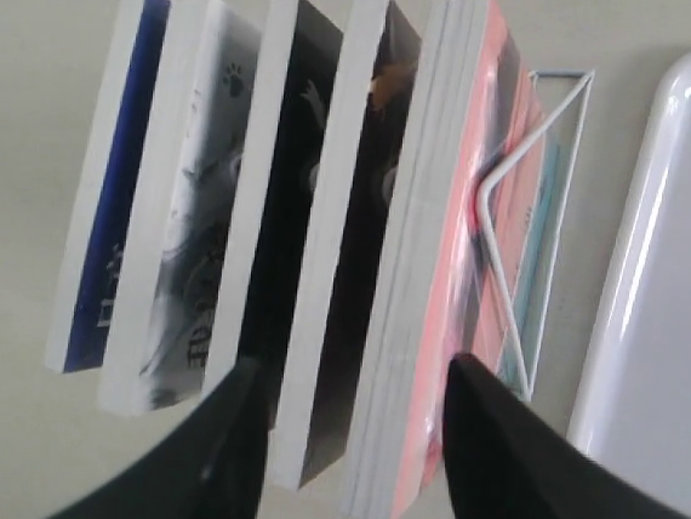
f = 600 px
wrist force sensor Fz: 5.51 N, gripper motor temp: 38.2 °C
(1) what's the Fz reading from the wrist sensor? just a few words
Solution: 5.51 N
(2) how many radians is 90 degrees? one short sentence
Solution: 90 degrees is π/2 radians, about 1.571.
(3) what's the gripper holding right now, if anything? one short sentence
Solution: It doesn't look like it's holding anything; its two dark fingers are spread apart.
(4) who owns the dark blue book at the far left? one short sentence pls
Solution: I can't tell who owns it from the photo.
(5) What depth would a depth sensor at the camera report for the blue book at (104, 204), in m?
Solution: 0.223m
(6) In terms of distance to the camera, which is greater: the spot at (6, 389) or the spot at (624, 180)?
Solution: the spot at (6, 389)
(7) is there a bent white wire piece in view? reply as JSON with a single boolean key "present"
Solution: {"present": true}
